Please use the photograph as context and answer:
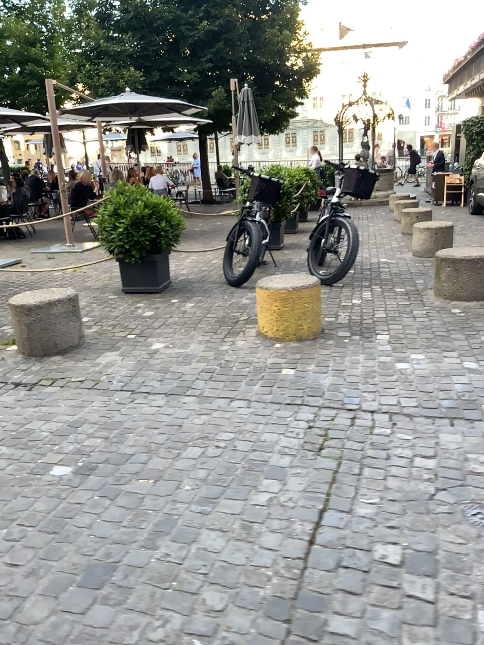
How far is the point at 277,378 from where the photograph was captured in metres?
3.39

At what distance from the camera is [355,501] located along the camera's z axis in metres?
2.09

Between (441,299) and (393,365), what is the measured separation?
63.0 inches

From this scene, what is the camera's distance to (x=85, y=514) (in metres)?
2.09

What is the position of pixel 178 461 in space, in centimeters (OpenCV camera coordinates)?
(-28, 67, 246)

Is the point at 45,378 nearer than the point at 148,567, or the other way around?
the point at 148,567

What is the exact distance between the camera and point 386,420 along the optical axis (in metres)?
2.77

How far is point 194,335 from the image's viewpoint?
429 centimetres

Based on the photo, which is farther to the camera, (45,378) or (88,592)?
(45,378)

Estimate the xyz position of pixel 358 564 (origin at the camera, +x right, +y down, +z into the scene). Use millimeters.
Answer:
(382, 812, 1755)

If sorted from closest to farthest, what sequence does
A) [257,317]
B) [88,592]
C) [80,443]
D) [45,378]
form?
[88,592]
[80,443]
[45,378]
[257,317]

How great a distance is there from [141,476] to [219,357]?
4.96 ft

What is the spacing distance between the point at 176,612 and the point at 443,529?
972mm

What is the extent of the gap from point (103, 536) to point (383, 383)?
1912mm

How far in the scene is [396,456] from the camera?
7.93 feet

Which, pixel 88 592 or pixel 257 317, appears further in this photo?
pixel 257 317

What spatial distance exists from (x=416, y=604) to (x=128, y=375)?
7.79ft

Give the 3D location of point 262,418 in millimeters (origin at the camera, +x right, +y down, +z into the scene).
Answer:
(113, 547, 2863)

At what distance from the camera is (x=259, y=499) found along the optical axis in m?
2.14

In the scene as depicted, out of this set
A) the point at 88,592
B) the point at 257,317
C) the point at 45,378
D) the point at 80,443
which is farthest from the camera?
the point at 257,317

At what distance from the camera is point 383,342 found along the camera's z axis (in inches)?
153

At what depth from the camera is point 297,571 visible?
1.74 metres

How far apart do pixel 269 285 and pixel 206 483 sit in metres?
2.03
